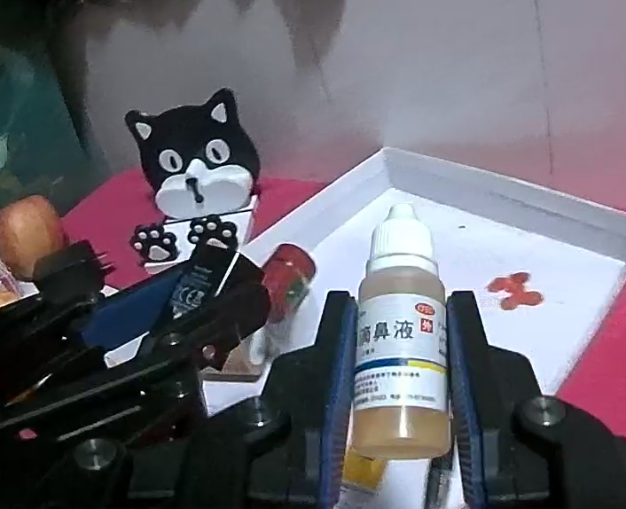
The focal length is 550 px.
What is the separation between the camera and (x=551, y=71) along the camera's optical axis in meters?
0.356

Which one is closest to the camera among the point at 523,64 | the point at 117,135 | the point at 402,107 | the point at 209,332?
the point at 209,332

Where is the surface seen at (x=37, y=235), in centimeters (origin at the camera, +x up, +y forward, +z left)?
(0.9, 52.2, 29.0)

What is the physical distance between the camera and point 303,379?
0.313 ft

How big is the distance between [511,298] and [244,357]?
182 millimetres

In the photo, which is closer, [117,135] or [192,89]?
[192,89]

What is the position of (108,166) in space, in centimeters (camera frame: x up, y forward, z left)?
(11.6, 74.2, 29.7)

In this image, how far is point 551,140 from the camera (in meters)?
0.390

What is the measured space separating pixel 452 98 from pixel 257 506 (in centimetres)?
39.7

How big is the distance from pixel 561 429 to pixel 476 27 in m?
0.359

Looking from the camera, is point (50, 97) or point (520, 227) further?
point (50, 97)

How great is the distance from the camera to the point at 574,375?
294mm

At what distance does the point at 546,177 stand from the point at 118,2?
0.481 metres

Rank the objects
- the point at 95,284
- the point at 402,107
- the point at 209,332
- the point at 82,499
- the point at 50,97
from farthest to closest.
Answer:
1. the point at 50,97
2. the point at 95,284
3. the point at 402,107
4. the point at 209,332
5. the point at 82,499

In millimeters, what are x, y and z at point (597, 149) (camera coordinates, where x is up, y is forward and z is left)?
(77, 374, -218)

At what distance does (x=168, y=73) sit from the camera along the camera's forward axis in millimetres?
565

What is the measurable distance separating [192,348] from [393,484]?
0.564ft

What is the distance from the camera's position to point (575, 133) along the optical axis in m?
0.376

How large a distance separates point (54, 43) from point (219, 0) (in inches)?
12.72

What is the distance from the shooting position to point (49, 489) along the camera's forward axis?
0.068 m

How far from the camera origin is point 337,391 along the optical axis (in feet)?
0.307

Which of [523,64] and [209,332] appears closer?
[209,332]

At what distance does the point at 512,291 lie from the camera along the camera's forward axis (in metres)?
0.362
